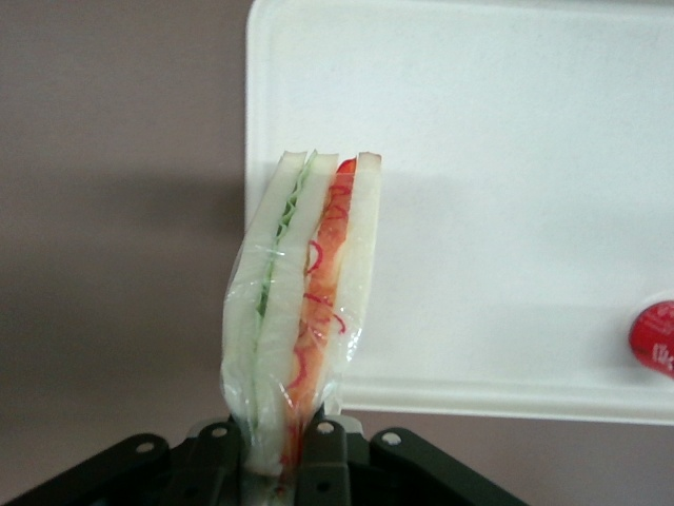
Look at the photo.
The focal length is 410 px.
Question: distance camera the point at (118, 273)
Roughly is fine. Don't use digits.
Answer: Twenty-seven centimetres.

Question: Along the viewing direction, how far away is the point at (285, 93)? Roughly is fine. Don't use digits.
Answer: Twenty-four centimetres.

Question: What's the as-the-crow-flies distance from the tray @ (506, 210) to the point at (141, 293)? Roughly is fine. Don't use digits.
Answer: Twenty-five centimetres.

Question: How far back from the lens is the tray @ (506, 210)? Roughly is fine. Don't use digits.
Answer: Twenty-six centimetres.

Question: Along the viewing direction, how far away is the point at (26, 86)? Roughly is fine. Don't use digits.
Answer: Twenty-five centimetres.

